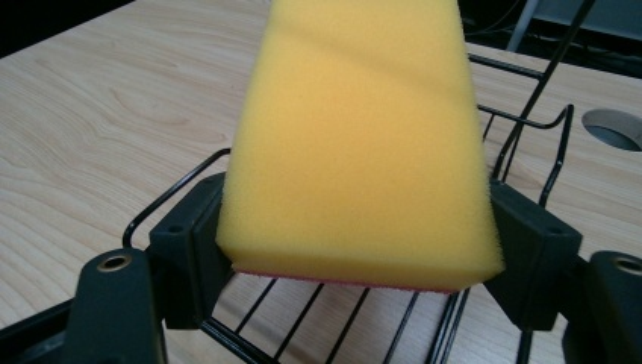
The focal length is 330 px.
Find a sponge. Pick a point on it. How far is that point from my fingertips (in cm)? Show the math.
Where the fingertips would meet: at (346, 201), depth ≈ 11.2 cm
Sponge: at (358, 200), depth ≈ 7.7 cm
Ahead = object depth − fingertip depth = 7.7 − 11.2 = -3.5 cm
Right of the fingertips ≈ 0.0 cm
Down from the fingertips ≈ -0.2 cm
Straight-line distance = √(ahead² + right² + down²) = √((-3.5)² + 0.0² + (-0.2)²) = 3.5 cm
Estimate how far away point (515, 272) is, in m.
0.07
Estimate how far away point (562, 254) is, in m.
0.07
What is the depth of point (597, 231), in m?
0.19
